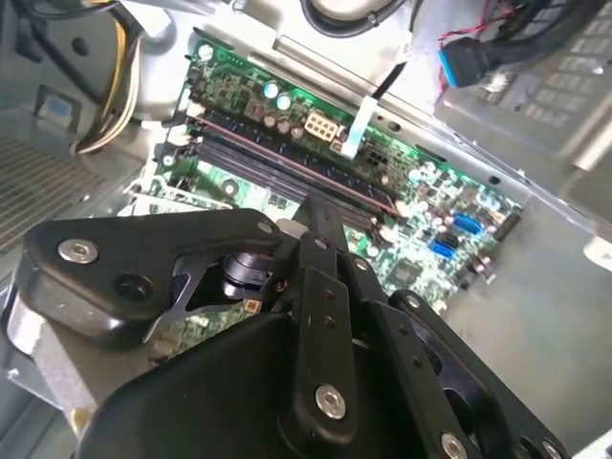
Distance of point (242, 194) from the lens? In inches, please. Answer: ~10.4 inches.
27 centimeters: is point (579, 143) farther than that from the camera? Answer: No.
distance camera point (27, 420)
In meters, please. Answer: ~0.373 meters.
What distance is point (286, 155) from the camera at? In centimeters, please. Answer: ~22.4 centimeters.
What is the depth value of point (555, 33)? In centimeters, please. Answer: ~14.9 centimeters.
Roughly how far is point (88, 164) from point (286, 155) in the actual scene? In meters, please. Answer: ~0.120 meters.
